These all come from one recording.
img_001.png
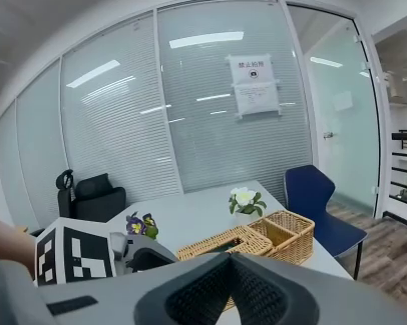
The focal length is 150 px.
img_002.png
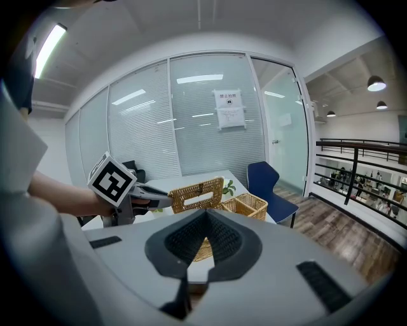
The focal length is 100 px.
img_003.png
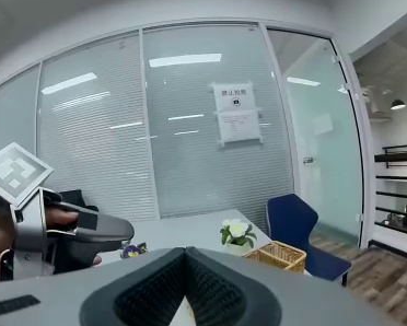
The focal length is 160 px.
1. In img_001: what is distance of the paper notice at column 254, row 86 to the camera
105.1 cm.
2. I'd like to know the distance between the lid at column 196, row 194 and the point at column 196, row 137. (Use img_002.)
89.8 cm.
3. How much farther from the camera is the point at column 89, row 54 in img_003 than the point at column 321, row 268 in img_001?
95.3 cm.
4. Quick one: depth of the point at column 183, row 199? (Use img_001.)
102.0 cm.
